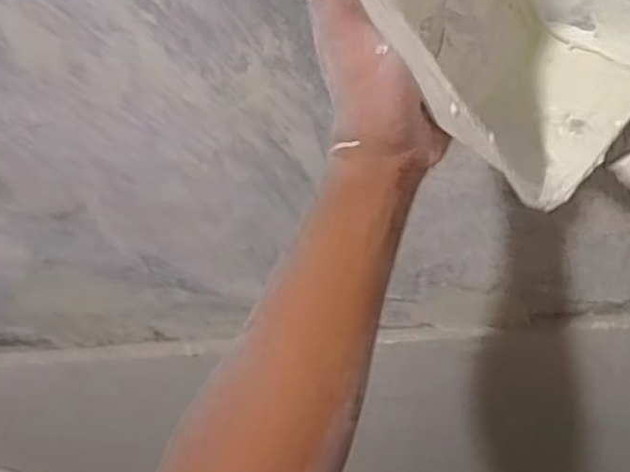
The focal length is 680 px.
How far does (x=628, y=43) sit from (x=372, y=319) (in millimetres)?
199

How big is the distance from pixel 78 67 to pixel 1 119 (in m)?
0.089

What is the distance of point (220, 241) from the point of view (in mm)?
664

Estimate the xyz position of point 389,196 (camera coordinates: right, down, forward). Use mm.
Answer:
(40, -22, 347)

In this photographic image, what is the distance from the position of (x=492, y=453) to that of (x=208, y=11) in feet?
4.361

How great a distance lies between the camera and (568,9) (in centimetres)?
32.2

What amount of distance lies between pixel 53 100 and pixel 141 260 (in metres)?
0.199

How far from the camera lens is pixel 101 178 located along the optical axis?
1.994 ft

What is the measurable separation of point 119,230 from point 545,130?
0.451 meters

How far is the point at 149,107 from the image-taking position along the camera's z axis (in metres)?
0.543

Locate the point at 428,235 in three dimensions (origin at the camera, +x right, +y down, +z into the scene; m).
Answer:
(0.106, -0.003, 0.614)

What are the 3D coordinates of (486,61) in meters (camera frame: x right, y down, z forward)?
(0.092, -0.093, 0.343)

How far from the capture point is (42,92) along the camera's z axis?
21.21 inches

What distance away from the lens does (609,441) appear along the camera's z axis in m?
1.436

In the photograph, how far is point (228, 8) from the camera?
1.504ft

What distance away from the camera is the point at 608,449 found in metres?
1.434

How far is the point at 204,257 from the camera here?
684mm
